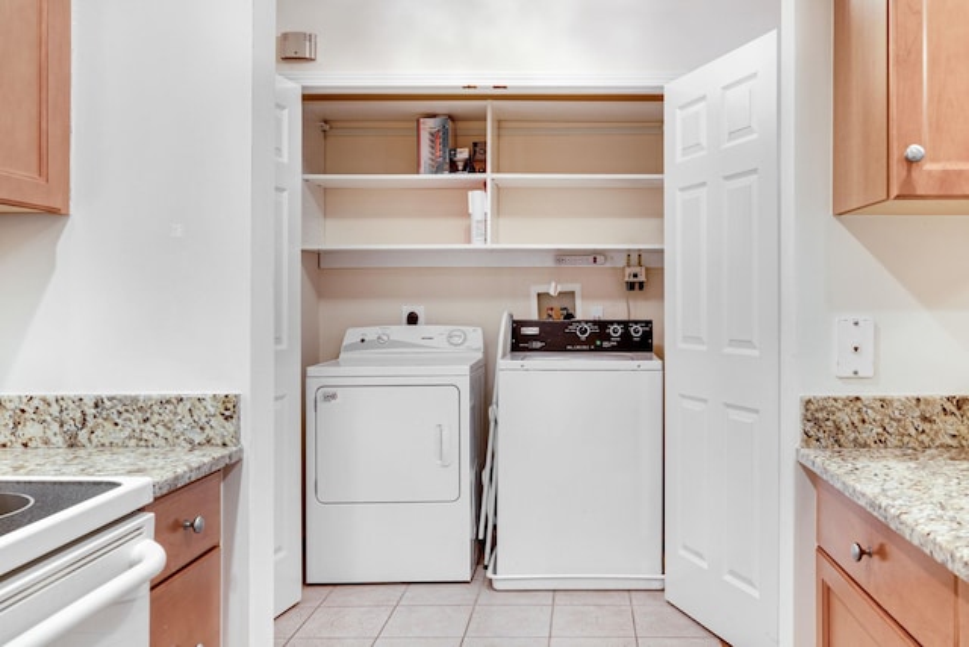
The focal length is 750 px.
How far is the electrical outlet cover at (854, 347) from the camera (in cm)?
158.7
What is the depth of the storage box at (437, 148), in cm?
336.9
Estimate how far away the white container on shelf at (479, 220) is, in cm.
328.3
